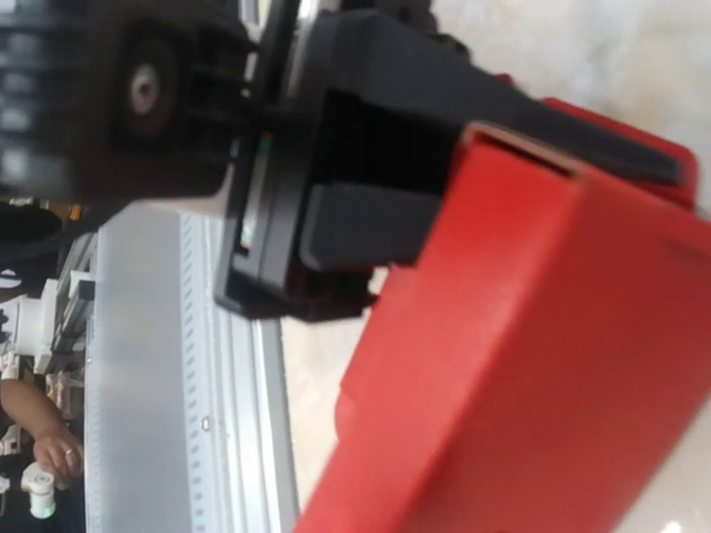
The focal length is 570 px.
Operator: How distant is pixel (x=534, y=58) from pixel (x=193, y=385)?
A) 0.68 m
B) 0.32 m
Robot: B
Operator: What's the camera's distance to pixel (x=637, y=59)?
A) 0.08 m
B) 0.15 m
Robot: B
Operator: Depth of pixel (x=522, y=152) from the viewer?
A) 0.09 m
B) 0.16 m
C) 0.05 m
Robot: A
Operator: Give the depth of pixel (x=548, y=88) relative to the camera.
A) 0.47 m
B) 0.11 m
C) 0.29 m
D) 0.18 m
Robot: D
